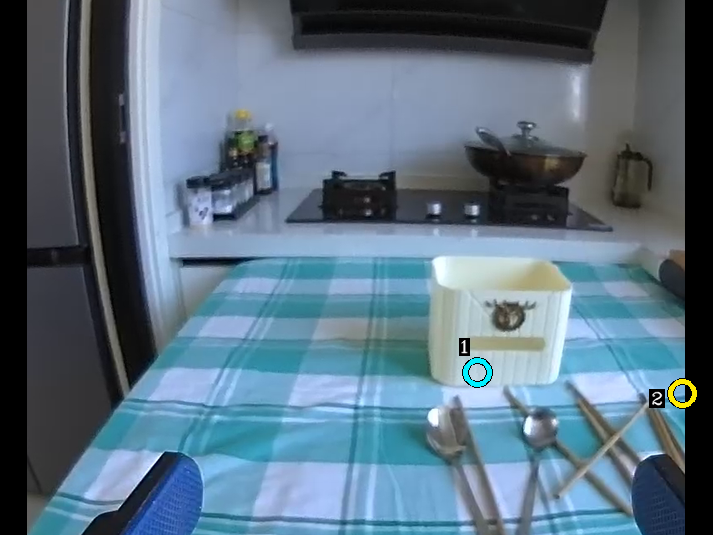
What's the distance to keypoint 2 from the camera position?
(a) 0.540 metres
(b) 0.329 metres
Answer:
a
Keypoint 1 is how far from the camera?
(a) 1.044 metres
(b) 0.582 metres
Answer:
b
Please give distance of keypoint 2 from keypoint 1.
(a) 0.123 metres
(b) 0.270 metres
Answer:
b
